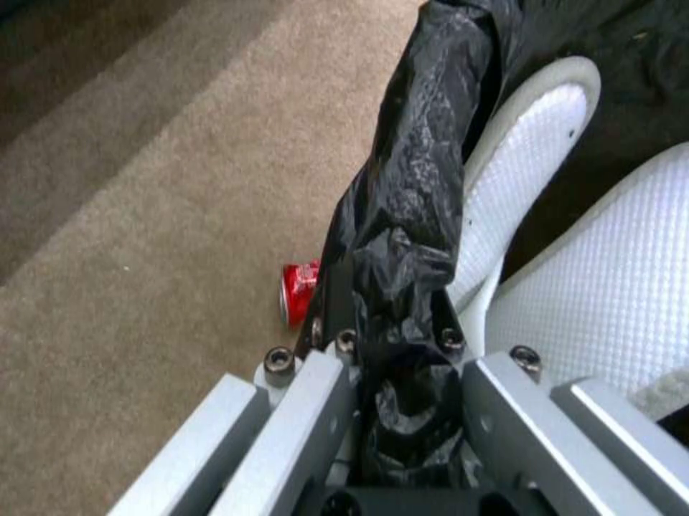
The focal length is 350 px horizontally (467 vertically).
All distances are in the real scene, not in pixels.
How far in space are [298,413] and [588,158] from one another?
0.185 metres

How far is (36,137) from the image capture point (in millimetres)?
446

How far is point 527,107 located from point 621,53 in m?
0.047

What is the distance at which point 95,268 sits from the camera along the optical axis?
39.9cm

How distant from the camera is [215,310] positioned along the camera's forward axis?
0.408 metres

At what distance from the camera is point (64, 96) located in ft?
1.563

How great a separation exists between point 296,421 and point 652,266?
181mm

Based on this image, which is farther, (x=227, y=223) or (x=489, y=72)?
(x=227, y=223)

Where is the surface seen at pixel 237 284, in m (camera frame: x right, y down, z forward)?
(-0.130, 0.028, 0.424)

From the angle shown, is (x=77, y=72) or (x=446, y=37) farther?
(x=77, y=72)

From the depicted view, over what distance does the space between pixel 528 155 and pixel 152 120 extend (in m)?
0.494

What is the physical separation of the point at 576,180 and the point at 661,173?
0.034 m

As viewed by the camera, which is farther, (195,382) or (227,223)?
(227,223)

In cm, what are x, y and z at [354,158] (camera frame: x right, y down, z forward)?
(1.3, -10.7, 53.0)

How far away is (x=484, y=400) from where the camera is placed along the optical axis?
0.281 ft

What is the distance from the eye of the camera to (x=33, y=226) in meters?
0.404

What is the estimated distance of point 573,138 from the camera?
163mm

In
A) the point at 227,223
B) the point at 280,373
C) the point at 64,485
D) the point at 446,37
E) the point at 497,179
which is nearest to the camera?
the point at 280,373

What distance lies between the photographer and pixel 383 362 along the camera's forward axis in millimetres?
96

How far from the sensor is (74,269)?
1.294 feet

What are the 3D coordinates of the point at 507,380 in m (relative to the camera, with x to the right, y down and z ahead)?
(0.037, 0.022, 0.081)

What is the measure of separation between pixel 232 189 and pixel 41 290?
222 mm

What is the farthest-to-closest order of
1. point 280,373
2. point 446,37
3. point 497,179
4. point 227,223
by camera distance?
point 227,223 > point 497,179 > point 446,37 > point 280,373
